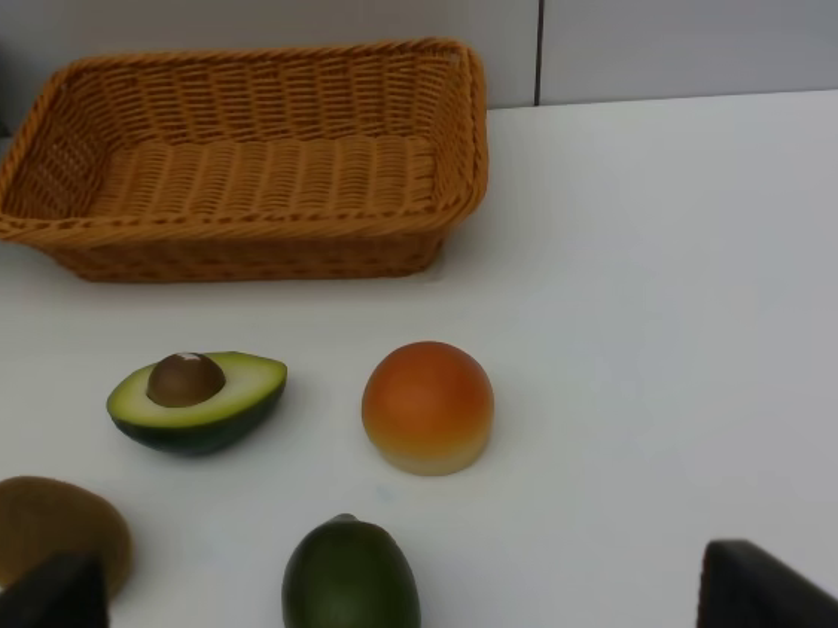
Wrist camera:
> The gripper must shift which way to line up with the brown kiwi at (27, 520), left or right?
Hmm, left.
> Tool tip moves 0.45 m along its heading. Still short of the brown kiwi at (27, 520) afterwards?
No
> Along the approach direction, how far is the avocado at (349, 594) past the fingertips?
Estimated 191 mm.
